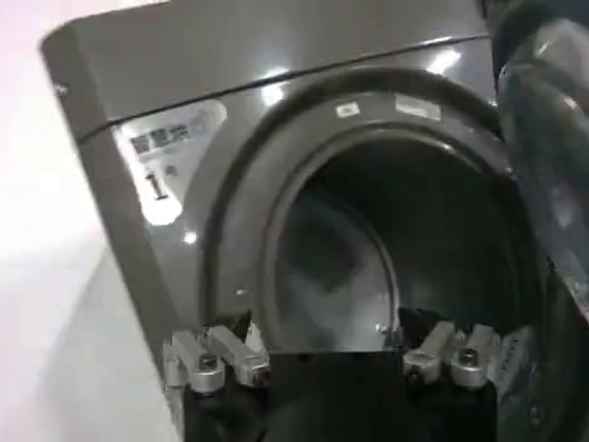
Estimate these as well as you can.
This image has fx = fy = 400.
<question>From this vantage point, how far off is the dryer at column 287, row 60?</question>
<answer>Close to 0.516 m.</answer>
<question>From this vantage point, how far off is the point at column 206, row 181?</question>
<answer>Close to 0.454 m.</answer>
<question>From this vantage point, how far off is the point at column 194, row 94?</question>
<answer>Close to 0.473 m.</answer>
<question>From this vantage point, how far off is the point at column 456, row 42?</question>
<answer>Close to 0.610 m.</answer>
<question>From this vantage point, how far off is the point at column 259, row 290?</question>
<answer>Close to 0.434 m.</answer>
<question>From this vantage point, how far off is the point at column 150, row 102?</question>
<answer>Close to 0.458 m.</answer>
